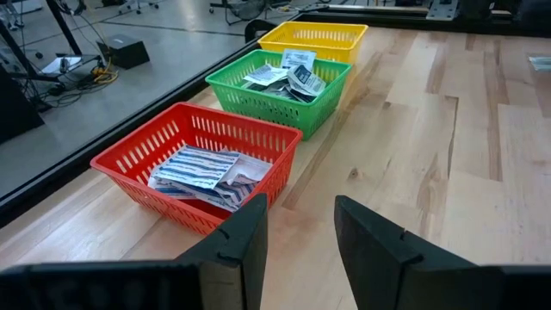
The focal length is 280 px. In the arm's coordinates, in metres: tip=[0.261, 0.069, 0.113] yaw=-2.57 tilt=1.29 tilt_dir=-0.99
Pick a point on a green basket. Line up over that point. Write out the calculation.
Green basket: pixel (259, 103)
Where the gripper would land: below the image
Gap right in the image ~ -0.035 m
Gap up in the image ~ 0.221 m
Image right, in the arm's axes = (cos(yaw), sin(yaw)) = (cos(-2.57), sin(-2.57)) = (-0.841, -0.541)
Image up, in the arm's axes = (-sin(yaw), cos(yaw)) = (0.541, -0.841)
Move = gap right * image right + gap up * image up = -0.035 * (-0.841, -0.541) + 0.221 * (0.541, -0.841) = (0.149, -0.167) m
Goal = tip + move = (0.261, 0.069) + (0.149, -0.167) = (0.410, -0.098) m
Distance to move = sqrt(0.149**2 + (-0.167)**2) = 0.224 m
Lined up before moving (within 0.02 m)? 0.224 >= 0.02, so no
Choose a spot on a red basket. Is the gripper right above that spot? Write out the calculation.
Red basket: pixel (259, 142)
Where the gripper would land: below the image
Gap right in the image ~ -0.031 m
Gap up in the image ~ 0.155 m
Image right, in the arm's axes = (cos(yaw), sin(yaw)) = (cos(-2.57), sin(-2.57)) = (-0.841, -0.541)
Image up, in the arm's axes = (-sin(yaw), cos(yaw)) = (0.541, -0.841)
Move = gap right * image right + gap up * image up = -0.031 * (-0.841, -0.541) + 0.155 * (0.541, -0.841) = (0.110, -0.114) m
Goal = tip + move = (0.261, 0.069) + (0.110, -0.114) = (0.371, -0.045) m
Distance to move = sqrt(0.110**2 + (-0.114)**2) = 0.158 m
Lined up (within 0.02 m)? 0.158 >= 0.02, so no
